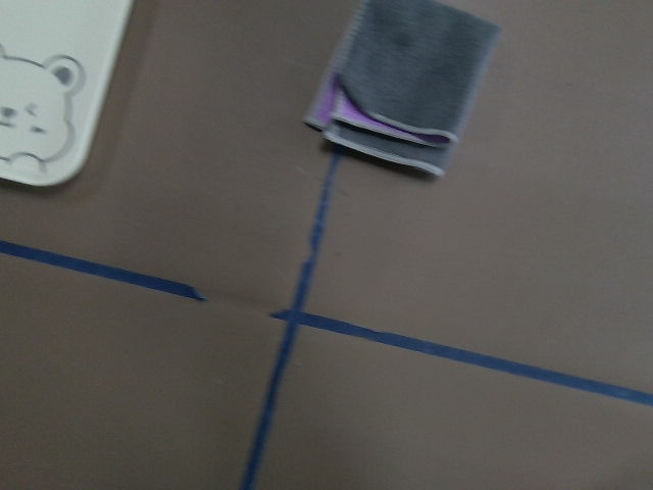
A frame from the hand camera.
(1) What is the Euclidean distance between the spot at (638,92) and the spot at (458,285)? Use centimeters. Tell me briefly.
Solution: Close to 22.7 centimeters.
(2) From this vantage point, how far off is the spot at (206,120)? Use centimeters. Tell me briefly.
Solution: It's roughly 38.9 centimeters from the lens.
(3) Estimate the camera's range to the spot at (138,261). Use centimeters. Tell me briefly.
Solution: I'd say 38.1 centimeters.
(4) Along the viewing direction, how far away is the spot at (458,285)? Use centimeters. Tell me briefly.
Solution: I'd say 38.8 centimeters.
